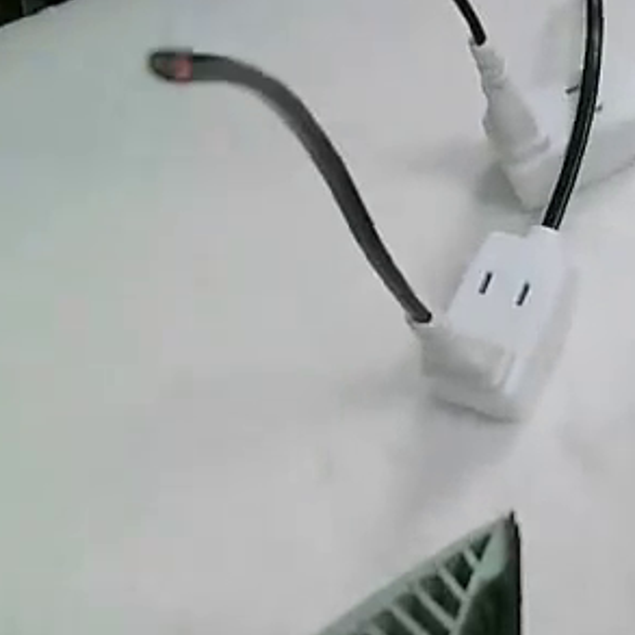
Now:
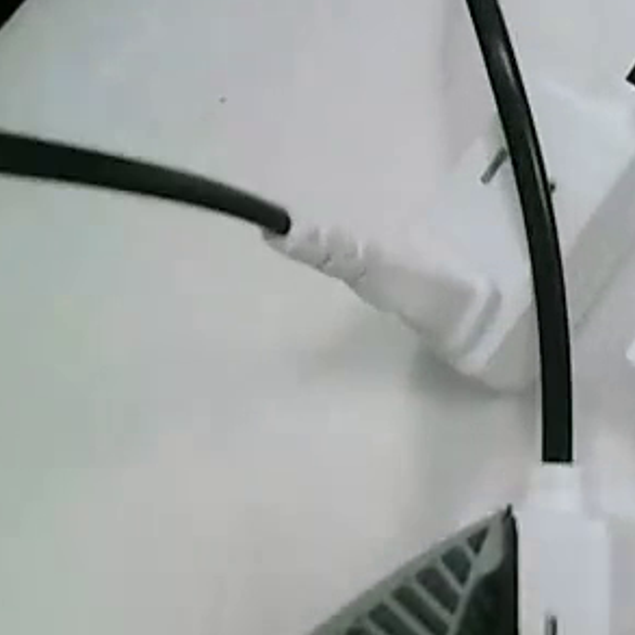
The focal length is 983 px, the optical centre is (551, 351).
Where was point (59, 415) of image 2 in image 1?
[191, 155]
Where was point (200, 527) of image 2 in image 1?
[264, 240]
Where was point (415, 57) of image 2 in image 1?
[497, 38]
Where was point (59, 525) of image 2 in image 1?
[165, 216]
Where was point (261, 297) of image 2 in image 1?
[355, 128]
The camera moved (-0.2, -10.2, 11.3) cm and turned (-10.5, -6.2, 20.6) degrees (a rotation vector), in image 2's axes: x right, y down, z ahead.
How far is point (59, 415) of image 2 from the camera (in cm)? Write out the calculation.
Match in image 1: (191, 155)
Lens distortion: small
Corrected for the turn = (191, 155) rotated by (10.5, 6.2, -20.6) degrees = (216, 98)
Shift in y = 98 - 415 = -317 px
Pixels from centre = 98 - 351 = -253 px
Depth = (focal length × move down - pixels from centre × move ahead) / shift = (983 × (-10.2) - (-253) × 11.3) / (-317) = (-10026.6 - (-2858.9)) / (-317) = -7167.7 / (-317) = 22.6 cm
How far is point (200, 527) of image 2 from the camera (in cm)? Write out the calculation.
Match in image 1: (264, 240)
Lens distortion: small
Corrected for the turn = (264, 240) rotated by (10.5, 6.2, -20.6) degrees = (315, 153)
Shift in y = 153 - 527 = -374 px
Pixels from centre = 153 - 351 = -198 px
Depth = (focal length × move down - pixels from centre × move ahead) / shift = (983 × (-10.2) - (-198) × 11.3) / (-374) = (-10026.6 - (-2237.4)) / (-374) = -7789.2 / (-374) = 20.8 cm
